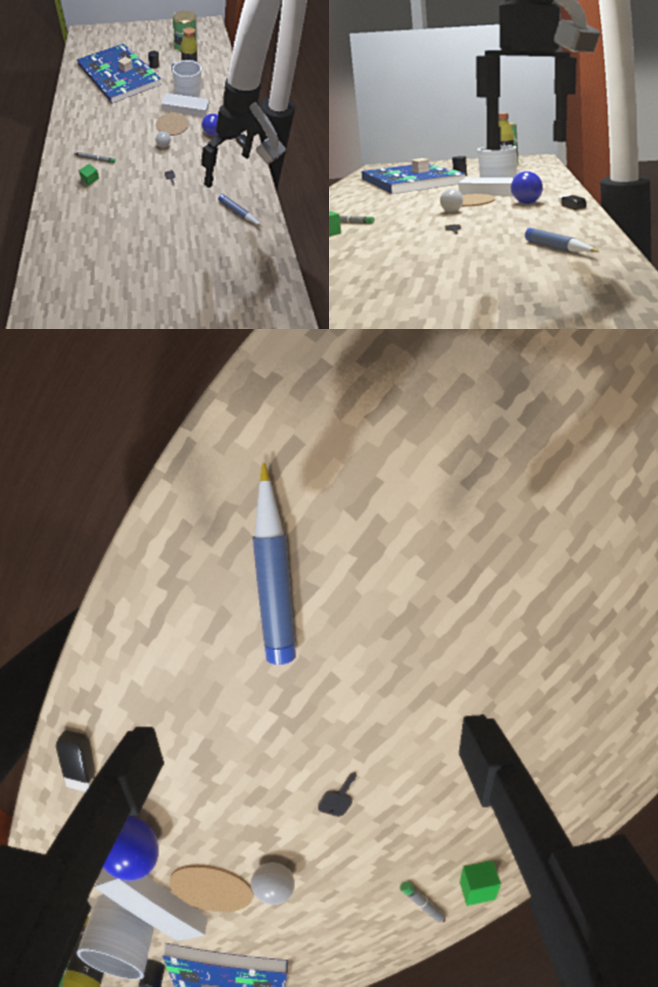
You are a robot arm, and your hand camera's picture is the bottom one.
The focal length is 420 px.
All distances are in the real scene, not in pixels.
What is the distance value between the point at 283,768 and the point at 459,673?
144 mm

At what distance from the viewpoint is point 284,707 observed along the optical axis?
27.7 cm

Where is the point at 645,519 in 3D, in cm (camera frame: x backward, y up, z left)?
(-22.2, 9.7, -21.9)

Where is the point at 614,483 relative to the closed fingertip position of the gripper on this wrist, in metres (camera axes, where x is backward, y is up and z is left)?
(-0.081, 0.142, -0.193)

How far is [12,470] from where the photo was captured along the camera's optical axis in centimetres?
73.9

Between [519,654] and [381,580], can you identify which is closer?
[381,580]

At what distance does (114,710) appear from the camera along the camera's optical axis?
276mm

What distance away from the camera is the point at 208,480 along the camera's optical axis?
0.696 feet

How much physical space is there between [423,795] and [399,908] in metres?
0.181

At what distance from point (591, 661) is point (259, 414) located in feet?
0.911

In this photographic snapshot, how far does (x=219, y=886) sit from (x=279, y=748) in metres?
0.191

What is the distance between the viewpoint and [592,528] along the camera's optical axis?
0.227 meters

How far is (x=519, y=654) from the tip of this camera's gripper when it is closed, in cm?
19.3

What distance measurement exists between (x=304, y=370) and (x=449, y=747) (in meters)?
0.266

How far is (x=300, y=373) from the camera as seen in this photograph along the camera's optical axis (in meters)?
0.188

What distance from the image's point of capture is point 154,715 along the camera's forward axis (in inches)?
10.95

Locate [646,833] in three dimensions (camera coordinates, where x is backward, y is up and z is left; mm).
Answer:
(-1432, -820, -1466)

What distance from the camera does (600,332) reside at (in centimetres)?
16.8

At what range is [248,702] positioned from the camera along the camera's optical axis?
275 millimetres

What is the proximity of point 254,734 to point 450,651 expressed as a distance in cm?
14.4

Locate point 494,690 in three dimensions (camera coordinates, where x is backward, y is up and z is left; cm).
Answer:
(-27.7, -2.3, -11.5)
